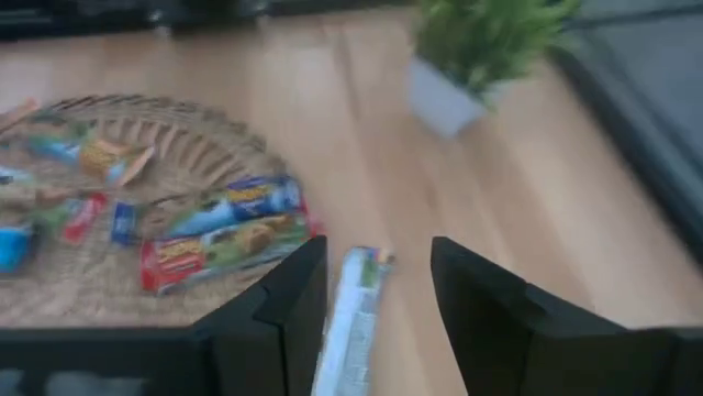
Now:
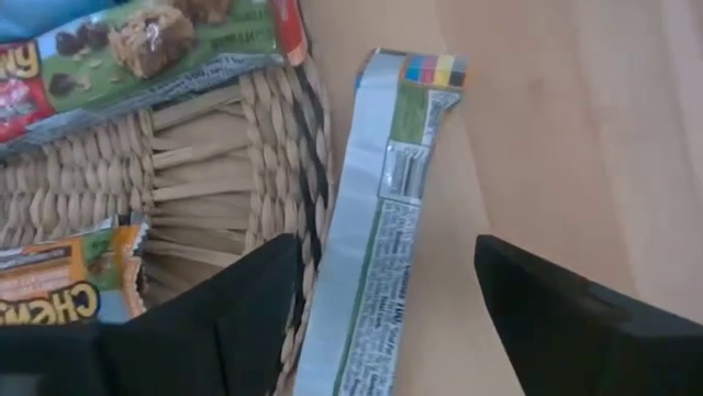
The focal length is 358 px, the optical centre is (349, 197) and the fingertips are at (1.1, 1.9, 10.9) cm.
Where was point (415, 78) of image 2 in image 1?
[370, 258]
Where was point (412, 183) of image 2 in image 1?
[370, 307]
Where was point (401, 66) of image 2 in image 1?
[363, 252]
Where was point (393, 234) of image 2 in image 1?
[361, 332]
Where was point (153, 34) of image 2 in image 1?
[255, 236]
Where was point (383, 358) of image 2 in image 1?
out of view
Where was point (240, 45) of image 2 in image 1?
[291, 241]
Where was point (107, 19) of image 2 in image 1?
[236, 229]
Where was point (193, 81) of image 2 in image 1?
[265, 257]
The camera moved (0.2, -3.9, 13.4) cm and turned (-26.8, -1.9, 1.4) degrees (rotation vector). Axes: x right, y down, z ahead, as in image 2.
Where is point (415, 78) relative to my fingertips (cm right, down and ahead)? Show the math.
Same point in image 1: (370, 258)
Lens distortion: small
Corrected for the turn = (370, 258) rotated by (26.8, 1.9, -1.4) degrees = (382, 86)
Parallax in x = 382 - 415 = -33 px
Pixels from centre = 382 - 349 = 33 px
Depth = (focal length · move right - pixels from centre · move ahead) / parallax = (358 · 0.2 - 33 · 13.4) / (-33) = (71.6 - 442.2) / (-33) = -370.6 / (-33) = 11.2 cm
Right of the camera = (x - centre x) · depth / focal length = (415 - 349) · 11.2 / 358 = 2.1 cm
Down from the camera = (y - centre y) · depth / focal length = (78 - 197) · 11.2 / 358 = -3.7 cm
From the fingertips = (right, down, depth) - fingertips = (2.1, -3.7, 11.2) - (1.1, 1.9, 10.9) = (1.0, -5.6, 0.3) cm
Between the fingers? no
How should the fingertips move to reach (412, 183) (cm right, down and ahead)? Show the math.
Same point in image 1: (370, 307)
Lens distortion: small
Corrected for the turn = (370, 307) rotated by (26.8, 1.9, -1.4) degrees = (382, 135)
Parallax in y = 135 - 183 = -48 px
Pixels from centre = 135 - 197 = -62 px
Depth = (focal length · move down - pixels from centre · move ahead) / parallax = (358 · (-3.9) - (-62) · 13.4) / (-48) = (-1396.2 - (-830.8)) / (-48) = -565.4 / (-48) = 11.8 cm
Right of the camera = (x - centre x) · depth / focal length = (412 - 349) · 11.8 / 358 = 2.1 cm
Down from the camera = (y - centre y) · depth / focal length = (183 - 197) · 11.8 / 358 = -0.5 cm
From the fingertips = (right, down, depth) - fingertips = (2.1, -0.5, 11.8) - (1.1, 1.9, 10.9) = (1.0, -2.4, 0.9) cm
Between the fingers? no
